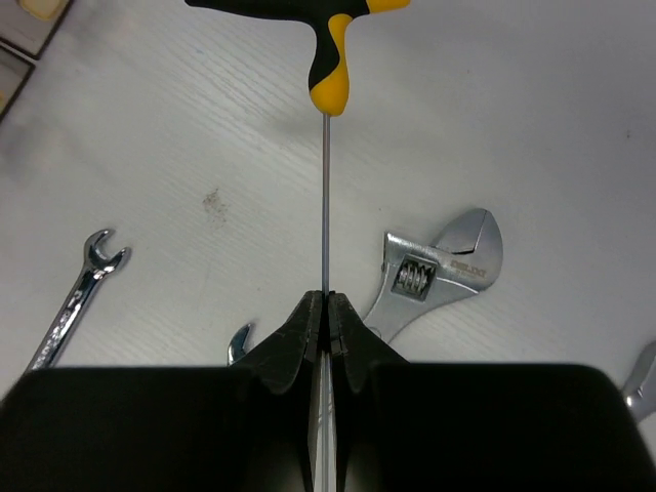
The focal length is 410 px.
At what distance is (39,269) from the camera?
0.239 meters

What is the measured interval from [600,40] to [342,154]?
158 millimetres

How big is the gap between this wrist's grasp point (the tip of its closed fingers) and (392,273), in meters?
0.084

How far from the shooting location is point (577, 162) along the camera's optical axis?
0.749ft

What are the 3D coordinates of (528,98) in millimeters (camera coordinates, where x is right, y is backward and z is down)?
(116, -228, -83)

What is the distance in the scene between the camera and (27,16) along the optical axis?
0.212 meters

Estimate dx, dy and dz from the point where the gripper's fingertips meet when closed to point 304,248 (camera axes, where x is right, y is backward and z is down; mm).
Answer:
(-11, -85, -18)

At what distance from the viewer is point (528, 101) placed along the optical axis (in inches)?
8.96

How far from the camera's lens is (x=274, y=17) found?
0.138m

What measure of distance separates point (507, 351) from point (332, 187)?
0.458 feet

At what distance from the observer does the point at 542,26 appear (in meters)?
0.226

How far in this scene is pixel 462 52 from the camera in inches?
8.96

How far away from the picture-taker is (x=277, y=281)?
236mm

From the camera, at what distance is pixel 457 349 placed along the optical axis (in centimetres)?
23.4

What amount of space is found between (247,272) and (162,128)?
0.097m

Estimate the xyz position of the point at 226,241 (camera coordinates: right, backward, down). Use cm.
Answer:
(-5.7, -23.6, -0.2)

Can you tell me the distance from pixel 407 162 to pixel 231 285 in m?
0.124

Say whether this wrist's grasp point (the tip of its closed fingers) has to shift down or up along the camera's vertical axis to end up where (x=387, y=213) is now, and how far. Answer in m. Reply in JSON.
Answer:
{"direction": "up", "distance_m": 0.038}

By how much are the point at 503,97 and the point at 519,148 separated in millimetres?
30

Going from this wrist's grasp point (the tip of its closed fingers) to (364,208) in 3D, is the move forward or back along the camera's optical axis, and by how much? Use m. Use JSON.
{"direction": "forward", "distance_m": 0.084}

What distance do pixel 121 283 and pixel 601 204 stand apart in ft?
0.928

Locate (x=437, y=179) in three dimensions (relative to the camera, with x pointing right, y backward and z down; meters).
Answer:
(0.065, -0.231, -0.037)
